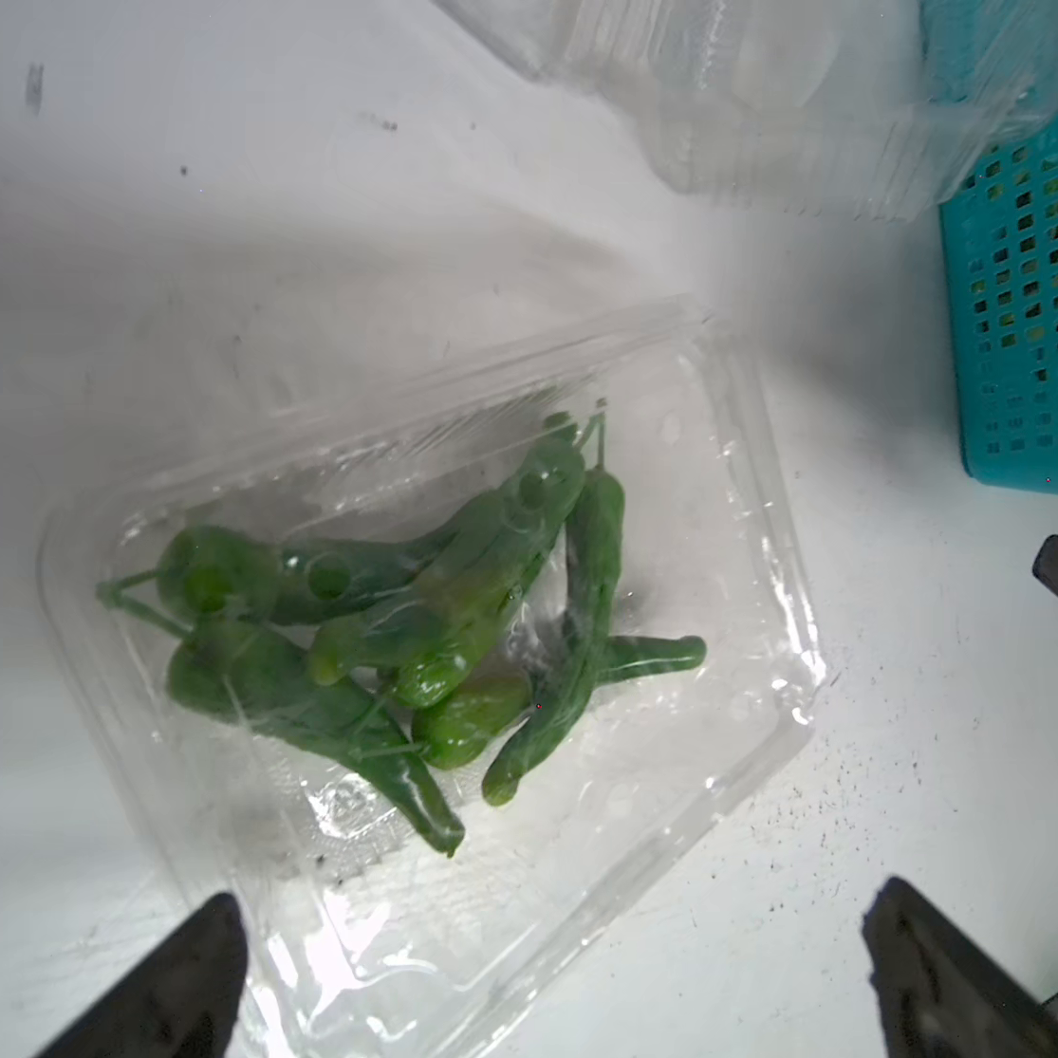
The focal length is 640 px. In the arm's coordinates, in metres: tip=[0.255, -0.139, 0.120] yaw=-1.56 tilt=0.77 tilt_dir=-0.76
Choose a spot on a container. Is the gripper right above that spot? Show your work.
Container: at (407, 946)
Where the gripper would land: (370, 789)
Error right in the picture ≈ 0.021 m
Error up in the picture ≈ -0.053 m
Picture right, in the arm's axes = (cos(yaw), sin(yaw)) = (cos(-1.56), sin(-1.56)) = (0.011, -1.000)
Picture up, in the arm's axes = (-sin(yaw), cos(yaw)) = (1.000, 0.011)
Move = error right × picture right + error up × picture up = 0.021 × (0.011, -1.000) + (-0.053) × (1.000, 0.011) = (-0.053, -0.022) m
Goal = tip + move = (0.255, -0.139) + (-0.053, -0.022) = (0.202, -0.161) m
Distance to move = √((-0.053)² + (-0.022)²) = 0.057 m
Lined up (within 0.02 m)? 0.057 ≥ 0.02, so no
